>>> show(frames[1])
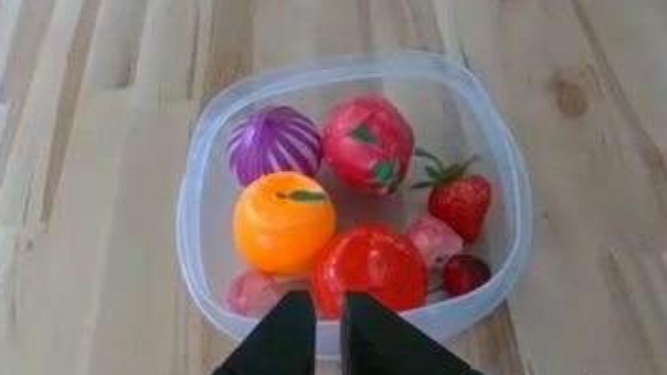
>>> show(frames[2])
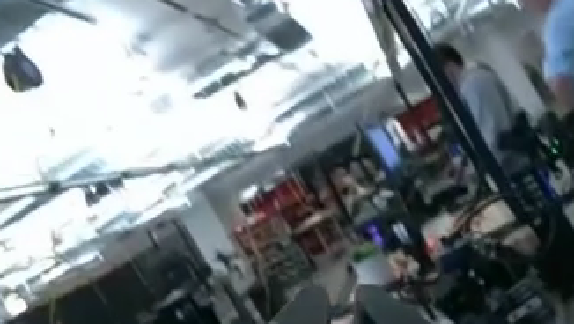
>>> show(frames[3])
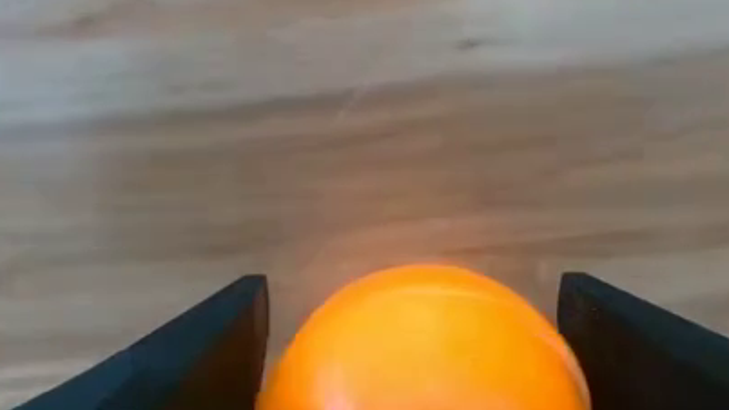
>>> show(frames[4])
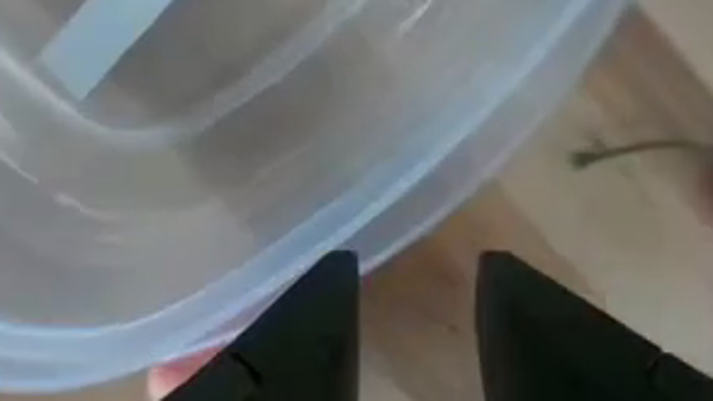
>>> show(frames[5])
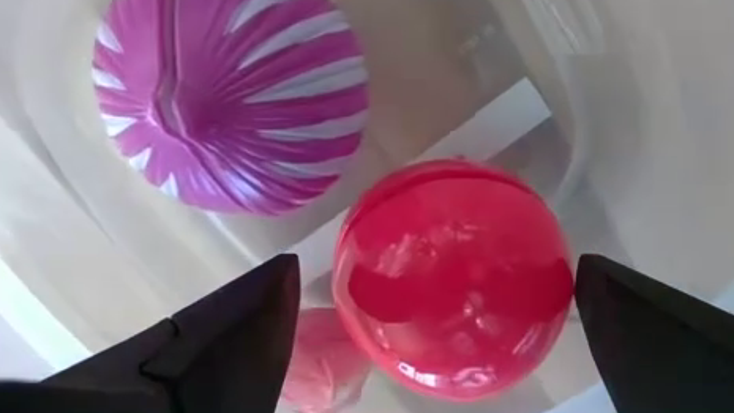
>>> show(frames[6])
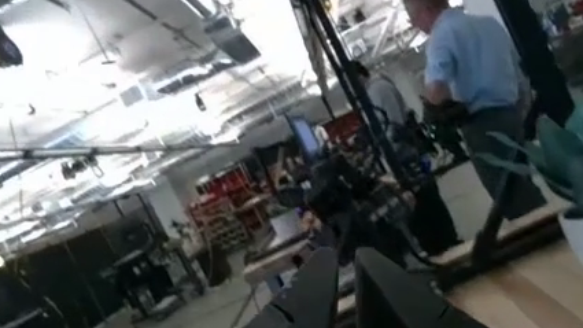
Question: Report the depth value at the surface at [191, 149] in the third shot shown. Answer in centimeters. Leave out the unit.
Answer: 10.4

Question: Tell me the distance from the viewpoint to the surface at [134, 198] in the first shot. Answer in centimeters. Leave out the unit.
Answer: 38.2

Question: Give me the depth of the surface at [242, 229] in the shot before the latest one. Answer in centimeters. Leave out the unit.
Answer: 15.2

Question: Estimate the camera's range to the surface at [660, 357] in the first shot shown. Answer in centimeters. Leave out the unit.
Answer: 28.9

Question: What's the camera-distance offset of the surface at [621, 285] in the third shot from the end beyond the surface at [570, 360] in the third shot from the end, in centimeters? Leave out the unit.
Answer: 8.4

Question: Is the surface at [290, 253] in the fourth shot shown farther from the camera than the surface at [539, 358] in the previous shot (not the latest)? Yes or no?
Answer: yes

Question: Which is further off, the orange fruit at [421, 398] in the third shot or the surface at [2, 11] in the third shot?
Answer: surface at [2, 11] in the third shot

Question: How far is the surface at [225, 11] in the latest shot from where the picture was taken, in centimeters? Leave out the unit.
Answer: 437.4

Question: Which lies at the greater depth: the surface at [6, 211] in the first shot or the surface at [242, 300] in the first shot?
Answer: surface at [6, 211] in the first shot

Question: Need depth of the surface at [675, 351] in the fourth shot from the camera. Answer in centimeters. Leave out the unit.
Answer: 16.1

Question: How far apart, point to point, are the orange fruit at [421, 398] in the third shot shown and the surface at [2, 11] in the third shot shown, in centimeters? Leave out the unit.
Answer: 9.1

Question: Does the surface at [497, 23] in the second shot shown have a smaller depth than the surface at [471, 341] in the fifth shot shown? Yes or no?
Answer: no

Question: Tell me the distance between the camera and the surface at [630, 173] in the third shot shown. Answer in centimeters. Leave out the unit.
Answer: 10.5

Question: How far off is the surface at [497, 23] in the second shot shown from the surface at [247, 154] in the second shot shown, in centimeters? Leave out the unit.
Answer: 247.4

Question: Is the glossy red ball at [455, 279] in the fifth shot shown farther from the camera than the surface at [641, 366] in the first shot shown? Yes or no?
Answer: no

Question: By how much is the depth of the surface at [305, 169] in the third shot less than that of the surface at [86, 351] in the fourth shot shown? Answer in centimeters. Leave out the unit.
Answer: 5.6

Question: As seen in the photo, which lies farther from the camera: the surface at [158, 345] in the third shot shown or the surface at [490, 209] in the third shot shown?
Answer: surface at [490, 209] in the third shot shown

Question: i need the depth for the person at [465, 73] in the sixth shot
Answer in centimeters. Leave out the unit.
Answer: 199.4

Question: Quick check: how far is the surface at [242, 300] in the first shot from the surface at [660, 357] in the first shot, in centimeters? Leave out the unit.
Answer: 20.3

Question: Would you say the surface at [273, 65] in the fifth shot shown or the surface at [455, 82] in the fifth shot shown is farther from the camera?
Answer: surface at [455, 82] in the fifth shot shown

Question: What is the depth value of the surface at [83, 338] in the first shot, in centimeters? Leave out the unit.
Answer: 32.7

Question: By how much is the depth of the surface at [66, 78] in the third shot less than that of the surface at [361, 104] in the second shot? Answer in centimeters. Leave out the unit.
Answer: 522.0

